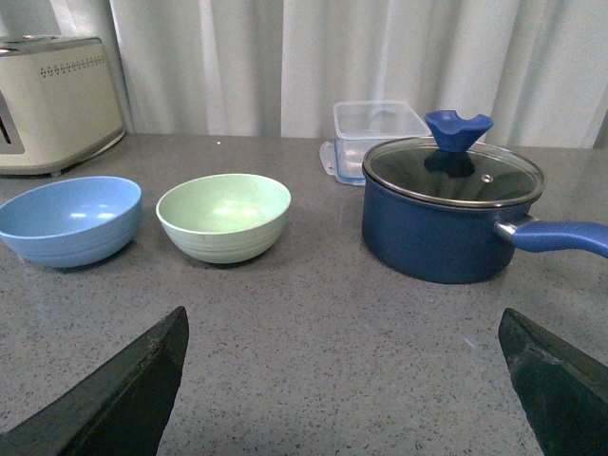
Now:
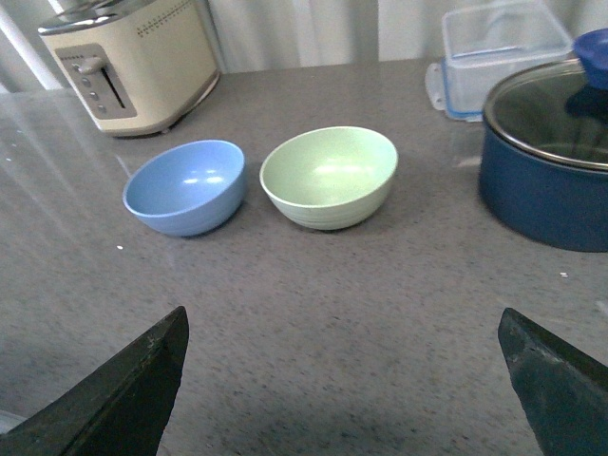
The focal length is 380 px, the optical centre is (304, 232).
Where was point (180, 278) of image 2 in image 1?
[49, 311]
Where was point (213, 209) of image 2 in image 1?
[99, 236]
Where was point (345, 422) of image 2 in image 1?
[225, 445]
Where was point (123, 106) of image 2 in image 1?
[9, 142]
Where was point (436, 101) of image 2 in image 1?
[328, 168]
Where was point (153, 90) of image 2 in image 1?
[48, 130]
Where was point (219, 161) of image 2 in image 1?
[113, 195]
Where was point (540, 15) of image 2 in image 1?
[407, 115]
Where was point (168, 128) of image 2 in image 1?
[60, 172]
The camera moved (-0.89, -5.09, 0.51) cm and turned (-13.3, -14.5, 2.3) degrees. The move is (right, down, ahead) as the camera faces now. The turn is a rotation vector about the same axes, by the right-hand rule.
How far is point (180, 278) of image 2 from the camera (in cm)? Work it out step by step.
In image 1: (49, 311)
Lens distortion: small
Without the rotation = (49, 311) rotated by (13.3, 14.5, -2.3) degrees = (175, 224)
Shift in y = 224 - 278 = -54 px
Pixels from centre = 224 - 232 = -8 px
Depth = (focal length · move down - pixels from centre · move ahead) / shift = (380 · (-5.09) - (-8) · 0.51) / (-54) = (-1934.2 - (-4.08)) / (-54) = -1930.12 / (-54) = 35.7 cm
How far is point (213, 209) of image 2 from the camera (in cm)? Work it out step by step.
In image 1: (99, 236)
Lens distortion: small
Without the rotation = (99, 236) rotated by (13.3, 14.5, -2.3) degrees = (206, 156)
Shift in y = 156 - 209 = -53 px
Pixels from centre = 156 - 232 = -76 px
Depth = (focal length · move down - pixels from centre · move ahead) / shift = (380 · (-5.09) - (-76) · 0.51) / (-53) = (-1934.2 - (-38.76)) / (-53) = -1895.44 / (-53) = 35.8 cm
